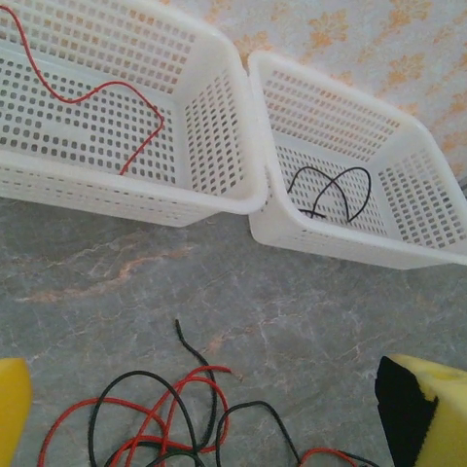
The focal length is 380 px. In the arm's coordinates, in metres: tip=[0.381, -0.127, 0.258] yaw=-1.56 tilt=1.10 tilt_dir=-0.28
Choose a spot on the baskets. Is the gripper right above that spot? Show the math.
Baskets: pixel (249, 199)
Where the gripper would land: (42, 444)
Error right in the picture ≈ 0.120 m
Error up in the picture ≈ 0.188 m
Picture right, in the arm's axes = (cos(yaw), sin(yaw)) = (cos(-1.56), sin(-1.56)) = (0.011, -1.000)
Picture up, in the arm's axes = (-sin(yaw), cos(yaw)) = (1.000, 0.011)
Move = error right × picture right + error up × picture up = 0.120 × (0.011, -1.000) + 0.188 × (1.000, 0.011) = (0.189, -0.118) m
Target = tip + move = (0.381, -0.127) + (0.189, -0.118) = (0.570, -0.245) m
Length of the move = √(0.189² + (-0.118)²) = 0.223 m
Lined up (within 0.02 m)? 0.223 ≥ 0.02, so no
